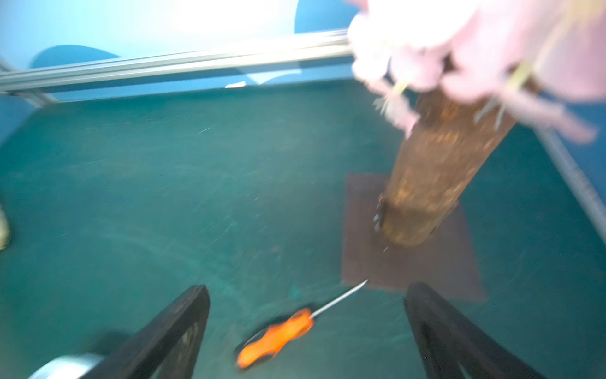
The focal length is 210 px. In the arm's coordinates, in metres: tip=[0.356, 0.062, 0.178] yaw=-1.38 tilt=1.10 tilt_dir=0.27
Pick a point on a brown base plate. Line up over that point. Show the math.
Brown base plate: pixel (438, 262)
Going straight down, the gripper lands at: (333, 326)
Gap right in the image ≈ 0.126 m
Gap up in the image ≈ 0.058 m
Image right, in the arm's axes = (cos(yaw), sin(yaw)) = (cos(-1.38), sin(-1.38)) = (0.190, -0.982)
Image up, in the arm's axes = (-sin(yaw), cos(yaw)) = (0.982, 0.190)
Move = gap right × image right + gap up × image up = 0.126 × (0.190, -0.982) + 0.058 × (0.982, 0.190) = (0.081, -0.113) m
Target = tip + move = (0.356, 0.062) + (0.081, -0.113) = (0.437, -0.051) m
Length of the move = √(0.081² + (-0.113)²) = 0.139 m
Lined up before moving (within 0.02 m)? 0.139 ≥ 0.02, so no
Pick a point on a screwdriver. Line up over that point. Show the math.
Screwdriver: pixel (264, 345)
Going straight down, the gripper lands at: (333, 326)
Gap right in the image ≈ -0.071 m
Gap up in the image ≈ -0.016 m
Image right, in the arm's axes = (cos(yaw), sin(yaw)) = (cos(-1.38), sin(-1.38)) = (0.190, -0.982)
Image up, in the arm's axes = (-sin(yaw), cos(yaw)) = (0.982, 0.190)
Move = gap right × image right + gap up × image up = -0.071 × (0.190, -0.982) + (-0.016) × (0.982, 0.190) = (-0.029, 0.067) m
Target = tip + move = (0.356, 0.062) + (-0.029, 0.067) = (0.327, 0.129) m
Length of the move = √((-0.029)² + 0.067²) = 0.073 m
Lined up before moving (within 0.02 m)? 0.073 ≥ 0.02, so no
